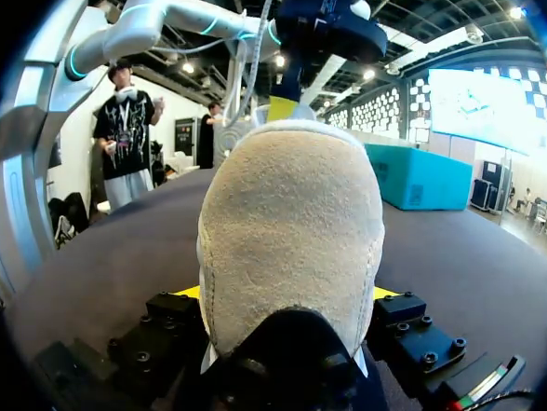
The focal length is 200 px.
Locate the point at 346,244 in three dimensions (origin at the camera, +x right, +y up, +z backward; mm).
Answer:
(24, -13, -60)

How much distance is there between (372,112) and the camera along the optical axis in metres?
5.748

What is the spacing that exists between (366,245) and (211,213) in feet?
0.183

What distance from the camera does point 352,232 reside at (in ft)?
0.201

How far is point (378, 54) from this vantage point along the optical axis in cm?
13.1

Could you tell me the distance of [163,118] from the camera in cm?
385.1

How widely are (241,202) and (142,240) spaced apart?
24.1cm

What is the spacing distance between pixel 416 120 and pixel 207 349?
677.0 cm

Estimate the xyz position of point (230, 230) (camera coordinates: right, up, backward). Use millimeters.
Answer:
(-15, -8, -64)

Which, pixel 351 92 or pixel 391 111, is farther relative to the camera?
pixel 351 92

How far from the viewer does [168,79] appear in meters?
4.348

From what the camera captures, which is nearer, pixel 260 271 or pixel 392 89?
pixel 260 271

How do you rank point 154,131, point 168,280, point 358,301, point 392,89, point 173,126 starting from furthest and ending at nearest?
1. point 392,89
2. point 173,126
3. point 154,131
4. point 168,280
5. point 358,301

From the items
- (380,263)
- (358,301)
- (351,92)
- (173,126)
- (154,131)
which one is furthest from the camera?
(351,92)

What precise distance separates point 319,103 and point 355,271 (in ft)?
25.672

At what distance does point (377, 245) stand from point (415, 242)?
0.238 m

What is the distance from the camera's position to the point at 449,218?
0.315 m

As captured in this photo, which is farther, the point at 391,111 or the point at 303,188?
the point at 391,111

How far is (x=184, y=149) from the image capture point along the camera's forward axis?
4.508 metres

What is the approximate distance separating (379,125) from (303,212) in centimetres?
721.4

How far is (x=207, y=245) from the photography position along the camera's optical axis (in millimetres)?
66

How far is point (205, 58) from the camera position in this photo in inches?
184.19

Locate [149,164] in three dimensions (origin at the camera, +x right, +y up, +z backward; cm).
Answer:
(-101.3, 33.6, -133.9)
